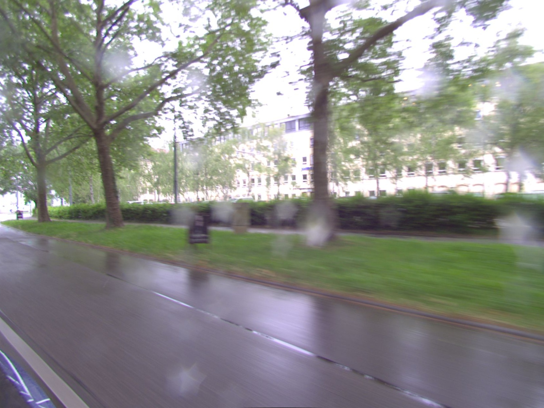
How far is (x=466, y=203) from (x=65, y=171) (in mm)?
44170

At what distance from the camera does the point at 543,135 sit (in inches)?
796

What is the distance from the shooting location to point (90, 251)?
14.3 m

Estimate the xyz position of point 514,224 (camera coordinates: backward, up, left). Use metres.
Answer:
(-10.96, -0.67, -8.06)

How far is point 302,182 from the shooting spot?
235 feet

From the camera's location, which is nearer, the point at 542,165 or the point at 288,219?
the point at 288,219

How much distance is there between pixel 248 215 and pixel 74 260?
21.5 ft

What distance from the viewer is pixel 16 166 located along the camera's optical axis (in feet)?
123

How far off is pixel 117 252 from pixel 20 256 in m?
3.20

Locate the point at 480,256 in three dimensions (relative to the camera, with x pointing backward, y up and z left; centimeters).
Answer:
(-756, -117, -476)

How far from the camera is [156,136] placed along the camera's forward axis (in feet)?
87.9

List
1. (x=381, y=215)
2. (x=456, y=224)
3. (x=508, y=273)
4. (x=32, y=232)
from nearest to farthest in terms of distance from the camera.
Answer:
(x=508, y=273) < (x=456, y=224) < (x=381, y=215) < (x=32, y=232)

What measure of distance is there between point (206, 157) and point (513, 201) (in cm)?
3994

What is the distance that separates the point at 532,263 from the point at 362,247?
4063 mm

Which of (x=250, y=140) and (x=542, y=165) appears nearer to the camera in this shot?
(x=542, y=165)

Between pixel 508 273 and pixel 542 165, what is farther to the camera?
pixel 542 165

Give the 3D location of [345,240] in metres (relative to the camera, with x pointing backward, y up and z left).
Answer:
(-10.81, -1.13, -2.37)

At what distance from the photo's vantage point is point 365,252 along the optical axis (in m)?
9.08

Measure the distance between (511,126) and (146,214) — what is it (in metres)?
28.6

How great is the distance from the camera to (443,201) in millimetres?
12385

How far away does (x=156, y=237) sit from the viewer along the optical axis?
15959 mm

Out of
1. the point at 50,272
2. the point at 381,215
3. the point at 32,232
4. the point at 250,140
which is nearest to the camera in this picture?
the point at 50,272

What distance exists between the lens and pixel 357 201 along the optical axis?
1520 centimetres
